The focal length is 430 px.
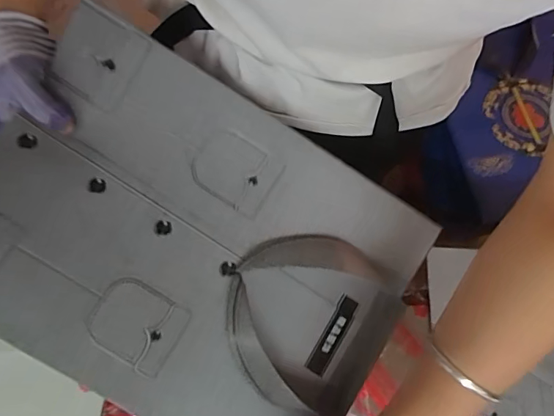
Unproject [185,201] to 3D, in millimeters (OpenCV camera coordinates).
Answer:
(-85, -7, 392)

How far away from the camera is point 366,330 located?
41.5 centimetres

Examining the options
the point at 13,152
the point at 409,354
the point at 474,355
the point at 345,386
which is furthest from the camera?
the point at 409,354

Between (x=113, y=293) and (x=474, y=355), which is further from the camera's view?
(x=113, y=293)

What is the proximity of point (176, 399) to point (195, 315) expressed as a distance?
0.070 m

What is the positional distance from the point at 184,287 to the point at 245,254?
62 mm

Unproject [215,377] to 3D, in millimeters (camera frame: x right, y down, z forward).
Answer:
(-55, 149, 390)

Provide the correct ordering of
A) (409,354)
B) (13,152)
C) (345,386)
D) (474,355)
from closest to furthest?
(474,355)
(13,152)
(345,386)
(409,354)

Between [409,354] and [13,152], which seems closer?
[13,152]

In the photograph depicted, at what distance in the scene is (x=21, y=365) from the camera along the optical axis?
52.4 centimetres

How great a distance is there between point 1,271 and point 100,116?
151mm

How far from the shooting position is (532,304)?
29.3 centimetres

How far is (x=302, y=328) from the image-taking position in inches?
15.43

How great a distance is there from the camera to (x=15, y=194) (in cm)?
35.5

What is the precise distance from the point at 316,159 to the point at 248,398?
0.733 feet

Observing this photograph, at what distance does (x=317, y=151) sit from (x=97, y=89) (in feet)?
0.674

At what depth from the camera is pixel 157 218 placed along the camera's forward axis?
15.32 inches

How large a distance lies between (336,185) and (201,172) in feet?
0.413

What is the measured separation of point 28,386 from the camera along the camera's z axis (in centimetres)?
51.5

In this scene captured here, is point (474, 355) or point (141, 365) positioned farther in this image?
point (141, 365)

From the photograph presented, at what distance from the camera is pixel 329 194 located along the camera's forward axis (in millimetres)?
399

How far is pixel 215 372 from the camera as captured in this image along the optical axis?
0.391m

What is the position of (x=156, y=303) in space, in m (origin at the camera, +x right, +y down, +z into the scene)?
(-0.108, 0.084, 0.384)
